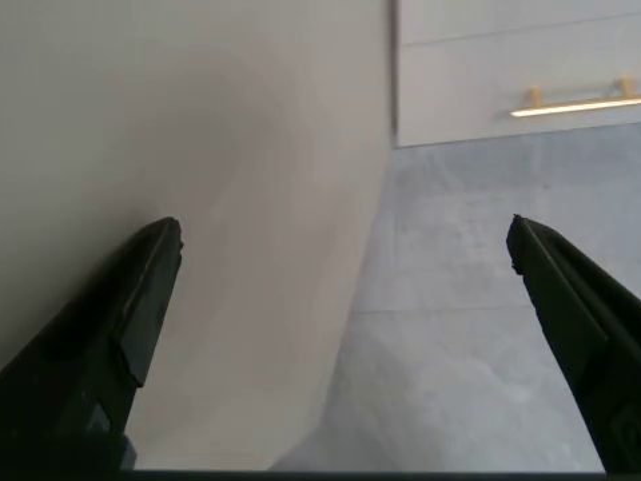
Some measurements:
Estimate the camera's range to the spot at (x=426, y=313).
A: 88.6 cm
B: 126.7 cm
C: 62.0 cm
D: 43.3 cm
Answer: C
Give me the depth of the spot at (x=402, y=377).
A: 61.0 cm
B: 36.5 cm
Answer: A
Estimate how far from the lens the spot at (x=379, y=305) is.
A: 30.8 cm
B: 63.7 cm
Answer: B
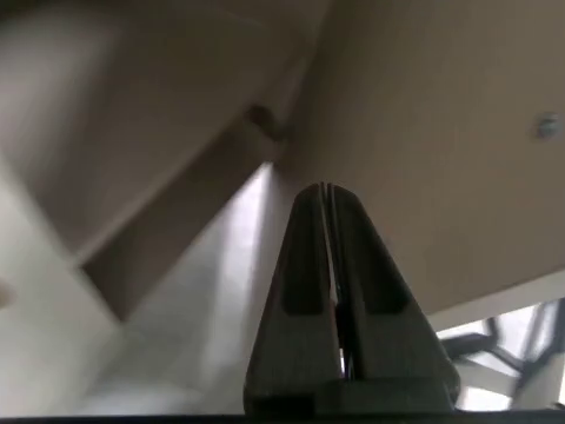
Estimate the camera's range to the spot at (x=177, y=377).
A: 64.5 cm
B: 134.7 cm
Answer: A
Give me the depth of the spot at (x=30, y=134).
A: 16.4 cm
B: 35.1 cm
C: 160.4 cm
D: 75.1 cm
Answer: B
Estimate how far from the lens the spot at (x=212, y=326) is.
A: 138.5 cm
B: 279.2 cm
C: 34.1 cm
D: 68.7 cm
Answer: D
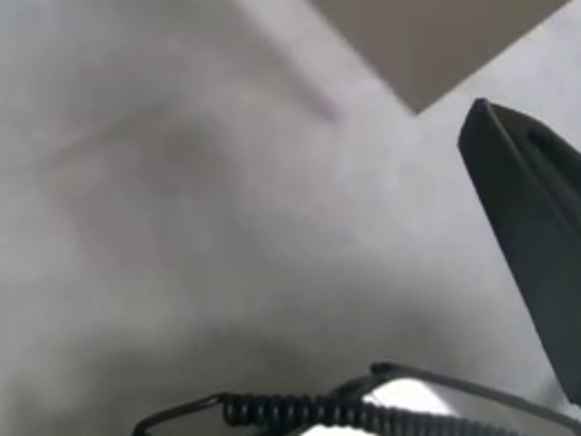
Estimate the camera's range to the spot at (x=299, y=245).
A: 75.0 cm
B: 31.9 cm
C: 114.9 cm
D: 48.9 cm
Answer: A
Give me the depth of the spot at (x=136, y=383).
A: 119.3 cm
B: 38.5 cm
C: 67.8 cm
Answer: C
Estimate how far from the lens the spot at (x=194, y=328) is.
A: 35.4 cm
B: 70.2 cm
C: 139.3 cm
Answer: B
